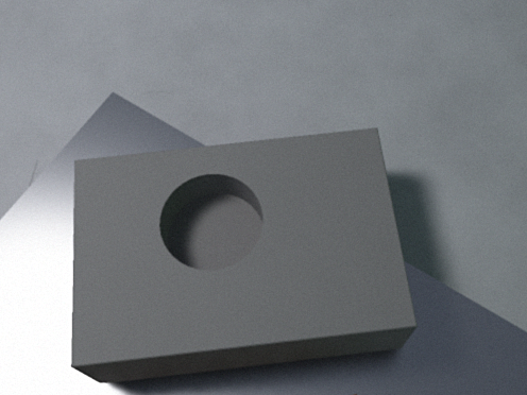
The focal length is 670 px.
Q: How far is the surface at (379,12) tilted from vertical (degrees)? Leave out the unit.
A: 90
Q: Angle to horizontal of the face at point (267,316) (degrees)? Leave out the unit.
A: 0
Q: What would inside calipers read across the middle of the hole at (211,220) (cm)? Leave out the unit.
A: 5
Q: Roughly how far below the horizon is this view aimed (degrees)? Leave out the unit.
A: 66
